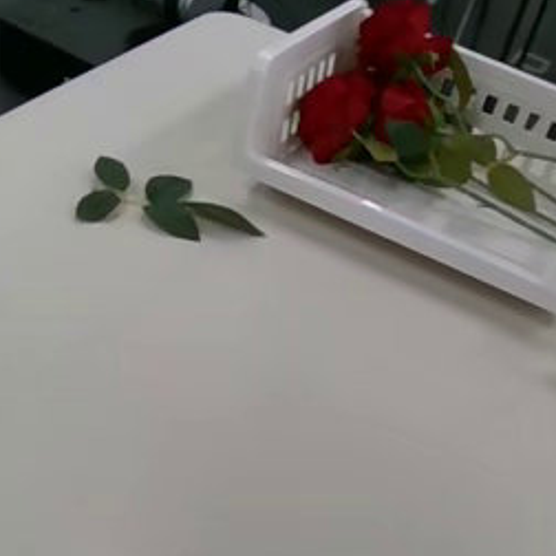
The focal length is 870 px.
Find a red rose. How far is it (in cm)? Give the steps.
Location: (329, 120)
Endpoints: (305, 142), (367, 80)
Size in the image = √((367 - 305)² + (142 - 80)²) = 88 px
Physical size ≈ 8.5 cm
Distance = focal length × physical size / size in the image = 870 × 8.5 / 88 = 84.0 cm
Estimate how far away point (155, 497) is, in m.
0.521
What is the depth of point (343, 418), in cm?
61.3
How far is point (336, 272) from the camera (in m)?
0.749
